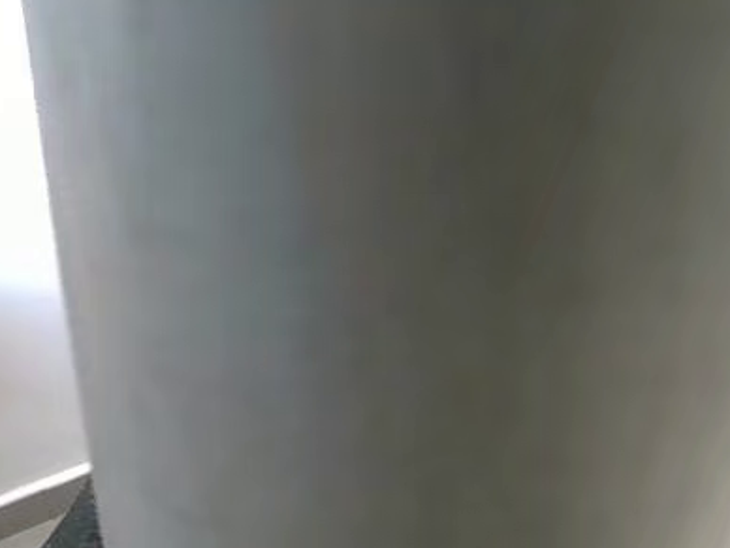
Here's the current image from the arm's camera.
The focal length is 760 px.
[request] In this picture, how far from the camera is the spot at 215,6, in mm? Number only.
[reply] 44
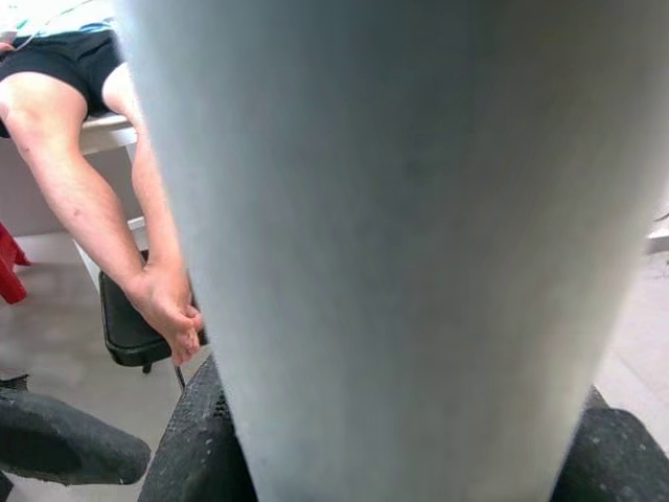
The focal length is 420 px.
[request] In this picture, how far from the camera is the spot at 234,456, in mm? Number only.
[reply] 62
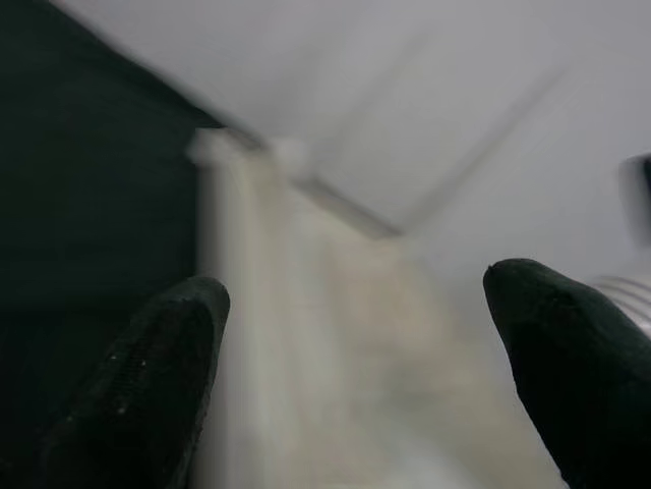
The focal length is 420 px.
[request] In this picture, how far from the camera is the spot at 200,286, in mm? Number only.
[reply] 90
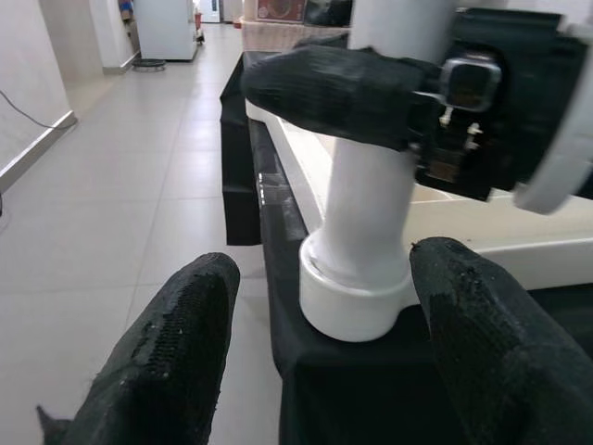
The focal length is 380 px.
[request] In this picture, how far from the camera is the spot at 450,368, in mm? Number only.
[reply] 74
